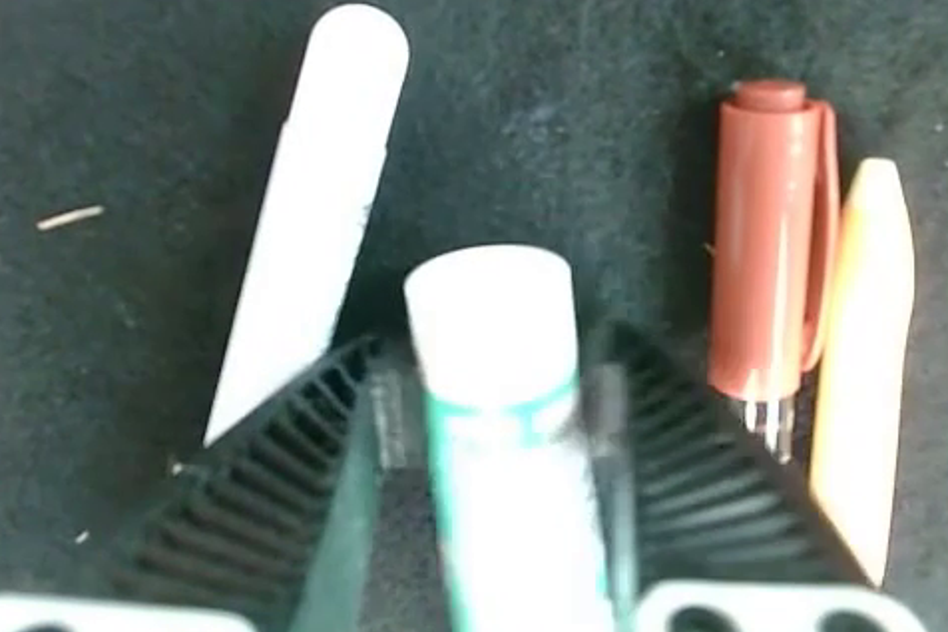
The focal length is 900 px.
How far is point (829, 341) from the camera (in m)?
0.128
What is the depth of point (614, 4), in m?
0.115
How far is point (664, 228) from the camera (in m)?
0.127
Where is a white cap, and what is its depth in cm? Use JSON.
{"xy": [494, 329], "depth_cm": 11.0}
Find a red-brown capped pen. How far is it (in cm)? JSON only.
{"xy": [767, 242], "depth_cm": 11.8}
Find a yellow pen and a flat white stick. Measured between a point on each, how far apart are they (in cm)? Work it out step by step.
Yellow pen: pixel (863, 349), depth: about 12.5 cm
Flat white stick: pixel (311, 210), depth: about 11.6 cm
Offset across the image: about 7.7 cm
Depth offset = 12.5 - 11.6 = 0.9 cm
Straight-line distance = sqrt(offset across the image^2 + depth offset^2) = sqrt(7.7^2 + 0.9^2) = 7.8 cm
